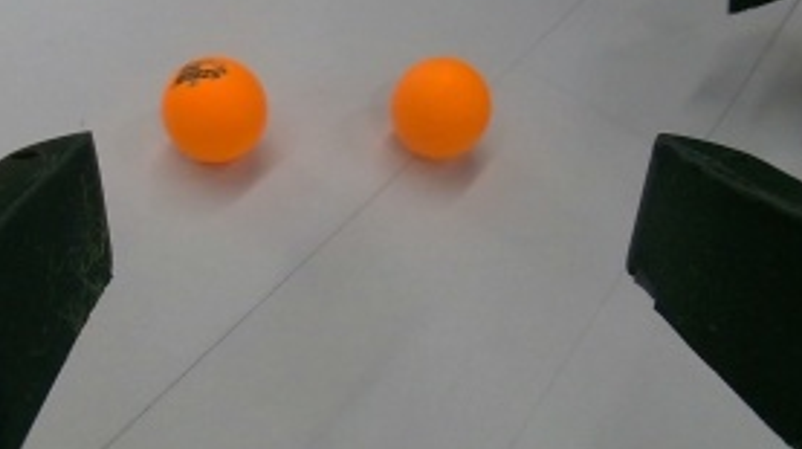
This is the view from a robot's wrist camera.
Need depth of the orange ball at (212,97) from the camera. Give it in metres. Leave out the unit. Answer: 0.221
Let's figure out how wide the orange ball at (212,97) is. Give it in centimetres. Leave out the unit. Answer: 3.6
